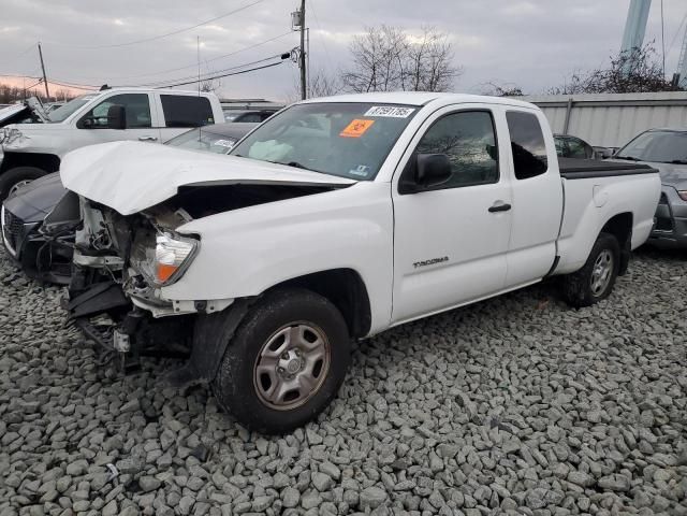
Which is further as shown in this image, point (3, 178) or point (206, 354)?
point (3, 178)

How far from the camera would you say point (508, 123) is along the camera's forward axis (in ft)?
13.2

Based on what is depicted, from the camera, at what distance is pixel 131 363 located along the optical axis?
2.87 metres

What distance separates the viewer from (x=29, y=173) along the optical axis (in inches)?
292

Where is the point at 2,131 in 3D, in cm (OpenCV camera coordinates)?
(-464, -172, 733)

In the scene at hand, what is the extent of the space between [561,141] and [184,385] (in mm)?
11347

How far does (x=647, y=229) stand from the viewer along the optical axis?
559 centimetres

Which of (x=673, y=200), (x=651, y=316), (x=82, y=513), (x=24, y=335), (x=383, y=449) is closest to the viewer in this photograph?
(x=82, y=513)

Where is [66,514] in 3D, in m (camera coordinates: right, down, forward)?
(-1.23, 1.13, 2.38)

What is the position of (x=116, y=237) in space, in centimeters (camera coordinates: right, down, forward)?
(-133, -12, 315)

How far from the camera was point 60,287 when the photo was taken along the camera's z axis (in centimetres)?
503

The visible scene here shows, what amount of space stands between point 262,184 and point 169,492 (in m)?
1.55

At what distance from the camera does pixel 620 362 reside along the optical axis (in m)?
4.12

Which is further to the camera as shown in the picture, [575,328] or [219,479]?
[575,328]

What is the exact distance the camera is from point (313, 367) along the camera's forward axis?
119 inches

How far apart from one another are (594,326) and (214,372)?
3526mm

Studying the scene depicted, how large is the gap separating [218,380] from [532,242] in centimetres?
268

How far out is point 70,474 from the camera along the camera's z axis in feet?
8.61

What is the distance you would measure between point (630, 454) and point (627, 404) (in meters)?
0.57

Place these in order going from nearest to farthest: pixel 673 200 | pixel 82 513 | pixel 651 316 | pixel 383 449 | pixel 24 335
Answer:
pixel 82 513
pixel 383 449
pixel 24 335
pixel 651 316
pixel 673 200

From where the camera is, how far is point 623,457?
2.97 m

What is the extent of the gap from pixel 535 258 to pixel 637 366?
110 centimetres

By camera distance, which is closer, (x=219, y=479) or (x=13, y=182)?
(x=219, y=479)
